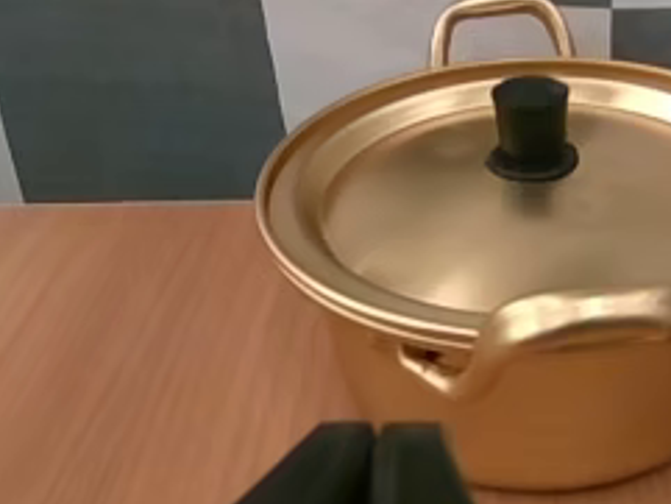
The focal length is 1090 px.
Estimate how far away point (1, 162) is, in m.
0.566
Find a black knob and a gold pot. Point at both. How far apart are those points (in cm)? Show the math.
Black knob: at (530, 151), depth ~ 32.2 cm
Gold pot: at (544, 249), depth ~ 29.8 cm
Gap in the image plane ~ 2.8 cm
Depth gap = 32.2 - 29.8 = 2.4 cm
Straight-line distance = sqrt(gap in the image plane**2 + depth gap**2) = sqrt(2.8**2 + 2.4**2) = 3.7 cm
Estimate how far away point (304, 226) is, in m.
0.313
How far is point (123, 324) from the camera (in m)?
0.394
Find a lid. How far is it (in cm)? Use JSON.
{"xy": [452, 193], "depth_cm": 32.6}
